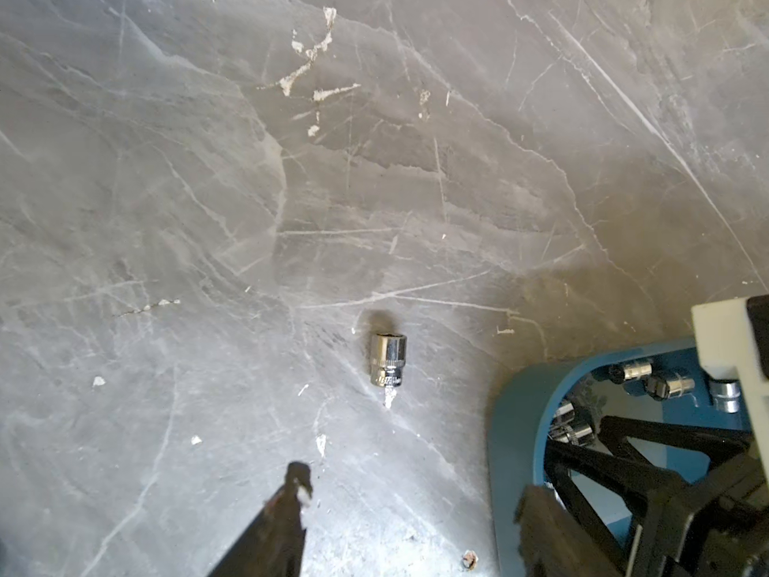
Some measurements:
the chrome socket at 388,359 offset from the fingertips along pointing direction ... 0.105 metres
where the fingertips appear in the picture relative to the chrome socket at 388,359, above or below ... below
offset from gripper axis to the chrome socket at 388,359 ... left: 0.009 metres / down: 0.036 metres
